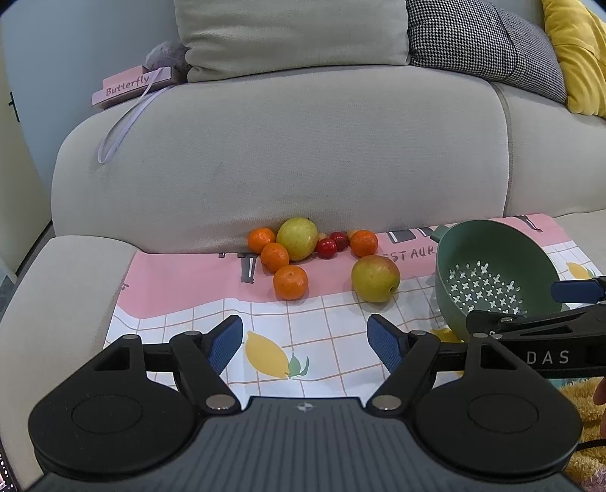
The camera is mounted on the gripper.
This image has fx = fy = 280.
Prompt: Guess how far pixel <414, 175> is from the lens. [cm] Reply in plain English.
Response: Maybe 43.3 cm.

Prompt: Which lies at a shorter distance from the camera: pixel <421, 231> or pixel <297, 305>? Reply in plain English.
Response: Looks like pixel <297, 305>.

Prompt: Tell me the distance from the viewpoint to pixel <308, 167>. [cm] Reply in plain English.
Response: 41.5 cm from the camera.

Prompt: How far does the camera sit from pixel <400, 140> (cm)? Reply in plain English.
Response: I'd estimate 41.0 cm.

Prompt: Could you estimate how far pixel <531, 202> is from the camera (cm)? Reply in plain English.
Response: Pixel <531, 202> sits about 46.9 cm away.

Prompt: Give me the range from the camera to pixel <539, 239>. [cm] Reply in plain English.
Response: Pixel <539, 239> sits about 40.8 cm away.

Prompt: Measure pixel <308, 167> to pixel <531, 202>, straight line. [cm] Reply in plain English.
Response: Best guess: 49.9 cm.

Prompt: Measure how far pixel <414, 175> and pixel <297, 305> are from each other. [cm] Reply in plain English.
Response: Looks like 28.4 cm.

